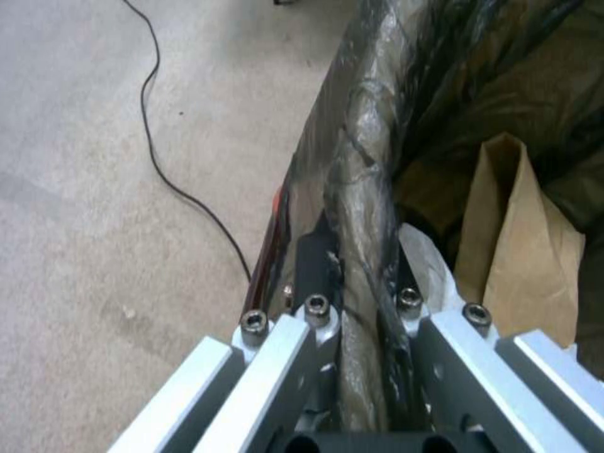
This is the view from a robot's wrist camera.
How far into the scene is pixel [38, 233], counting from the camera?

70.5 centimetres

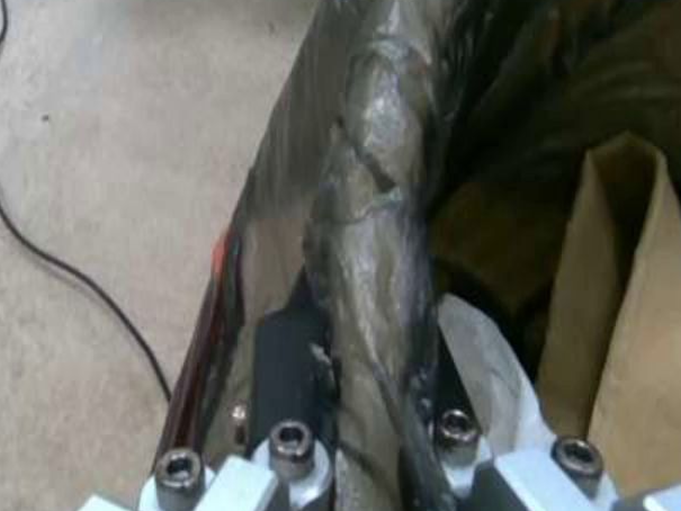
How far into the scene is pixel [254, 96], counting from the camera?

71.9 centimetres

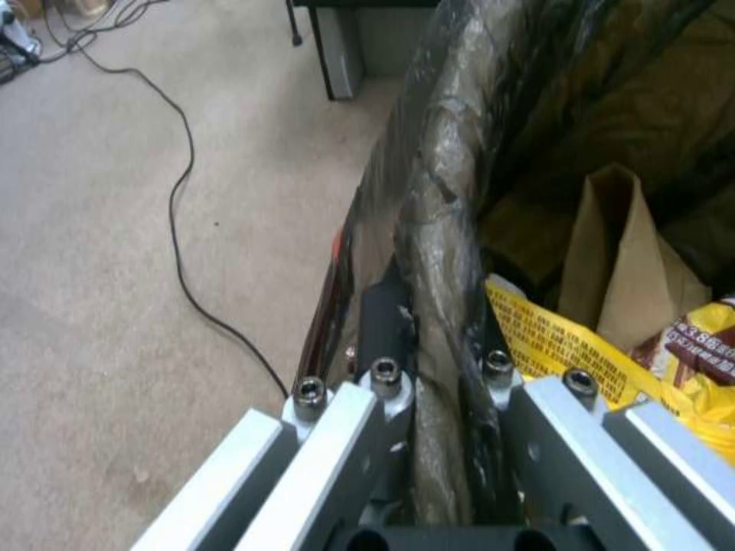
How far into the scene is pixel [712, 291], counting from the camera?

24.2 centimetres

